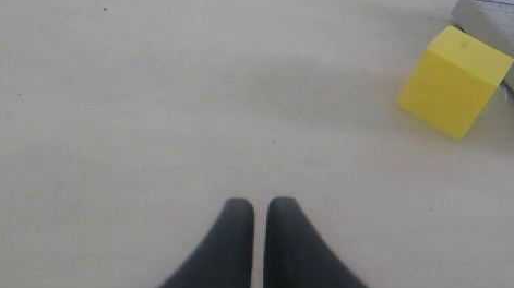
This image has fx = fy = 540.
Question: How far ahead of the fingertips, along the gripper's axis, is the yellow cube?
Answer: 29.4 centimetres.

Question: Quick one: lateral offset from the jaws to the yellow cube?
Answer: Right by 14.4 centimetres.

